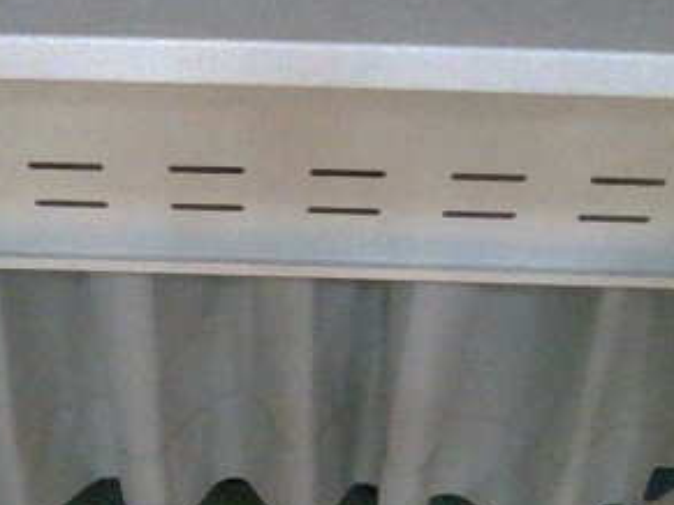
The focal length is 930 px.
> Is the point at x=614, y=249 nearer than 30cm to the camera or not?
nope
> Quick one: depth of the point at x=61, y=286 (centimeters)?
about 72.1cm
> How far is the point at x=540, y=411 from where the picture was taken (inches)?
about 30.8in
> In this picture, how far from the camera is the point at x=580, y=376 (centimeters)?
about 74.6cm
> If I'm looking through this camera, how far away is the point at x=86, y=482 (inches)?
about 31.9in
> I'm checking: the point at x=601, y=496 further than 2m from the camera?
nope
